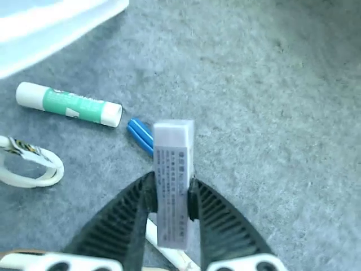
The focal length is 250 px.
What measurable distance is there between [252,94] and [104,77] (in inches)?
5.45

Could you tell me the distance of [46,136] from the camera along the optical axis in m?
0.211

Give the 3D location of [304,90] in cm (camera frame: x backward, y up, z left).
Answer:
(-25.3, 4.5, -11.6)

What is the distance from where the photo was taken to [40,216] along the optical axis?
0.651ft

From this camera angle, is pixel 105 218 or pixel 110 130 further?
pixel 110 130

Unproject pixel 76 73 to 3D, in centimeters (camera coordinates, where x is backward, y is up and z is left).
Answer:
(-22.6, 5.5, 9.7)

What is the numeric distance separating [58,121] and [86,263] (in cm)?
17.1

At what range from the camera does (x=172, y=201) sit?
4.76 inches

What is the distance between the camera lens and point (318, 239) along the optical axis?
0.730ft

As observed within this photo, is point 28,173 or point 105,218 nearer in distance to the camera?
point 105,218

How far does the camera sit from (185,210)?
121 millimetres

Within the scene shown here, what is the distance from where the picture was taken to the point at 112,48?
235 mm

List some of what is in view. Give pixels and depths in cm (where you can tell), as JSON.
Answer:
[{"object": "white rectangular eraser", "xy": [173, 141]}, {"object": "blue pen", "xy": [141, 135], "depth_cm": 21.3}, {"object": "cylindrical green-and-white glue stick", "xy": [68, 103], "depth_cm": 20.2}]

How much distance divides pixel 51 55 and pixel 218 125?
161mm

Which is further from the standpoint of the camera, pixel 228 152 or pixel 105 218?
pixel 228 152

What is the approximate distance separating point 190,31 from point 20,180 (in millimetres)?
193

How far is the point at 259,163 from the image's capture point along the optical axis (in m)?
0.232

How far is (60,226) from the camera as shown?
19.9 cm
